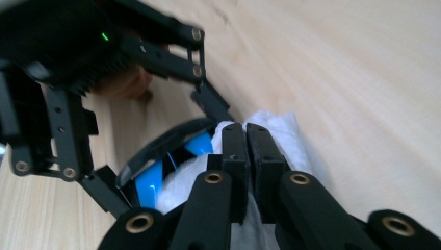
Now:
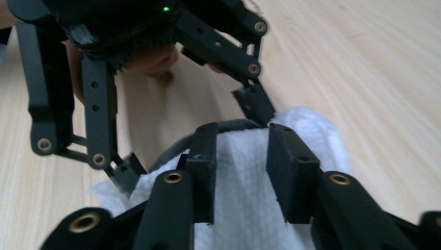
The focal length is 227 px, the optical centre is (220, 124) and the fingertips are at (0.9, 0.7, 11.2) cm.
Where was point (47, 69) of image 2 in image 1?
[16, 104]
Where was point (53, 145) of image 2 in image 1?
[30, 166]
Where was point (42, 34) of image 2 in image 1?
[10, 78]
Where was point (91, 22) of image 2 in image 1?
[44, 59]
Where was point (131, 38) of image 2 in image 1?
[82, 66]
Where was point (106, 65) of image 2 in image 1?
[65, 92]
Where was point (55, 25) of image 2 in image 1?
[17, 67]
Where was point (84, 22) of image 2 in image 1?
[38, 60]
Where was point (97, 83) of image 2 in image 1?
[60, 109]
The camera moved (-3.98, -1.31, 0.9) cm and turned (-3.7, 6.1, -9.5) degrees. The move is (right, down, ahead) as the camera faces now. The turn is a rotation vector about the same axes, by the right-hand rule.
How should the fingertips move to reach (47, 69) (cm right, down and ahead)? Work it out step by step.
Same point in image 1: (16, 104)
Lens distortion: small
With the camera's turn undone = (16, 104) rotated by (3.7, -6.1, 9.5) degrees = (-27, 46)
Disparity in x = -27 - 47 = -74 px
Pixels from centre = -27 - 220 = -247 px
Depth = (focal length * move right - pixels from centre * move ahead) / disparity = (227 * (-3.98) - (-247) * 0.9) / (-74) = (-903.46 - (-222.3)) / (-74) = -681.16 / (-74) = 9.2 cm
Right of the camera = (x - centre x) * depth / focal length = (47 - 220) * 9.2 / 227 = -7.0 cm
Down from the camera = (y - centre y) * depth / focal length = (69 - 124) * 9.2 / 227 = -2.2 cm
Offset = (right, down, depth) - fingertips = (-7.0, -2.2, 9.2) - (0.9, 0.7, 11.2) = (-7.9, -2.9, -2.0) cm
Would the fingertips close on that exact spot? no
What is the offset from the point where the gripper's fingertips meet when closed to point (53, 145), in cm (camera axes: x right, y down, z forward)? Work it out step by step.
Same point in image 1: (30, 166)
Lens distortion: small
With the camera's turn undone = (30, 166) rotated by (3.7, -6.1, 9.5) degrees = (-18, 118)
Disparity in x = -18 - 53 = -71 px
Pixels from centre = -18 - 220 = -238 px
Depth = (focal length * move right - pixels from centre * move ahead) / disparity = (227 * (-3.98) - (-238) * 0.9) / (-71) = (-903.46 - (-214.2)) / (-71) = -689.26 / (-71) = 9.7 cm
Right of the camera = (x - centre x) * depth / focal length = (53 - 220) * 9.7 / 227 = -7.1 cm
Down from the camera = (y - centre y) * depth / focal length = (145 - 124) * 9.7 / 227 = 0.9 cm
Offset = (right, down, depth) - fingertips = (-7.1, 0.9, 9.7) - (0.9, 0.7, 11.2) = (-8.0, 0.2, -1.5) cm
Would the fingertips close on that exact spot? no
